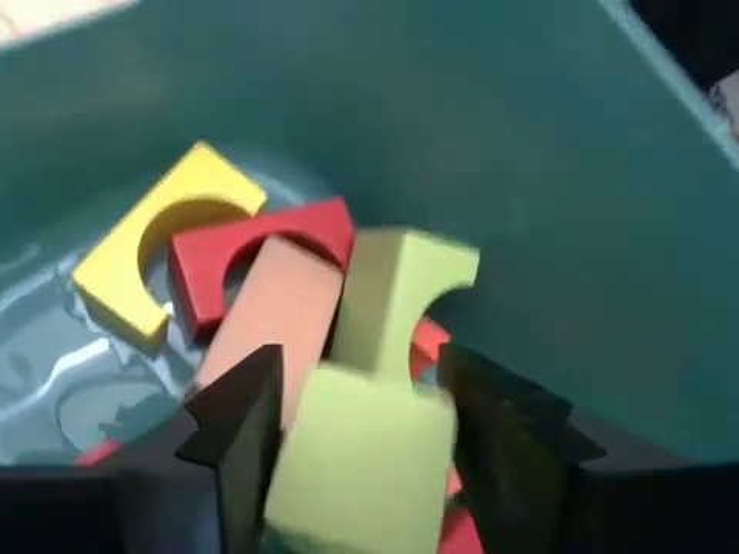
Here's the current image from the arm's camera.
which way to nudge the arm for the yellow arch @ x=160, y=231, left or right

left

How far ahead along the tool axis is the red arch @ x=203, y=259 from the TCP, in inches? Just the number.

2.0

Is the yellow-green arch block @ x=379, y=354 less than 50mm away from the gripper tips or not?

yes

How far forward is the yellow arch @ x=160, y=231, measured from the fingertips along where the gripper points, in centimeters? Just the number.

6.3

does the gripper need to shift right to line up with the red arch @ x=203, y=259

no

